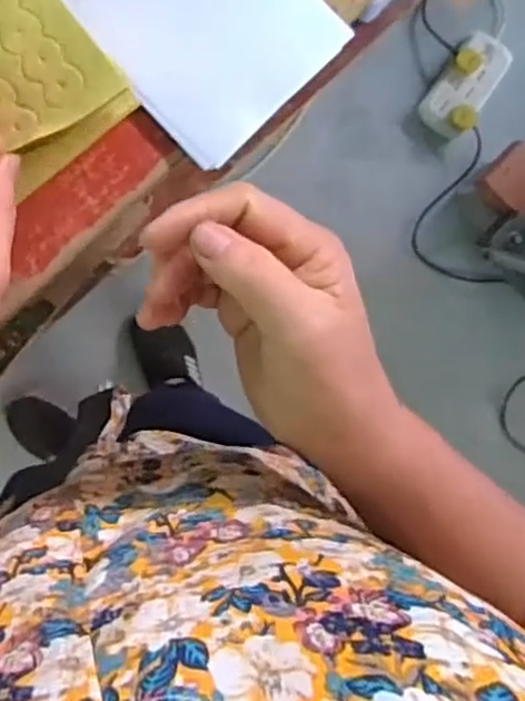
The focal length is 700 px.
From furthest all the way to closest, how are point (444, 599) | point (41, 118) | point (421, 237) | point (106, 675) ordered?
point (421, 237) > point (41, 118) > point (444, 599) > point (106, 675)

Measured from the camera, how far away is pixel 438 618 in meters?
0.238

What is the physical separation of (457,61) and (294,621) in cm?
123.7

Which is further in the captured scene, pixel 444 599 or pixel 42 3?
pixel 42 3

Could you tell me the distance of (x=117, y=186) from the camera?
403 millimetres

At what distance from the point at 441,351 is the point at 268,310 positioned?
1185 mm

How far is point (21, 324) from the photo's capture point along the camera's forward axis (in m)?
0.923

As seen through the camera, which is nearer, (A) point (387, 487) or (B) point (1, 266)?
(B) point (1, 266)

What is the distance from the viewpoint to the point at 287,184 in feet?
4.571

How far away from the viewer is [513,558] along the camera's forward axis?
0.338m

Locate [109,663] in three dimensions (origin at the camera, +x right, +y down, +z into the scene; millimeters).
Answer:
(-47, 91, 228)

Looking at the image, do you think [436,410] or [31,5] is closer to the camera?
[31,5]

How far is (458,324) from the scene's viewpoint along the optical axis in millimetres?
1355

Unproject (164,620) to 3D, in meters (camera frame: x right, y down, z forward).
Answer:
(-0.032, 0.083, 0.242)

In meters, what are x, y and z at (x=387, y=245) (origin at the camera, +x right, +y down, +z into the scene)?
(0.243, -0.210, 1.359)

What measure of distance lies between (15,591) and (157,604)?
5.8 cm

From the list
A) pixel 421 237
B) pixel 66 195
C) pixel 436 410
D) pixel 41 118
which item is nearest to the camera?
pixel 41 118

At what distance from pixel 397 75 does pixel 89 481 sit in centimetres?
114.8

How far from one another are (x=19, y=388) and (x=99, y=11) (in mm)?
978

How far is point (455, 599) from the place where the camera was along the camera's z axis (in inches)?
10.12

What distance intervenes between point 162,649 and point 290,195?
123.7 centimetres

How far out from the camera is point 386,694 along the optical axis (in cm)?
21.2

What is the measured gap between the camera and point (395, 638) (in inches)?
8.97
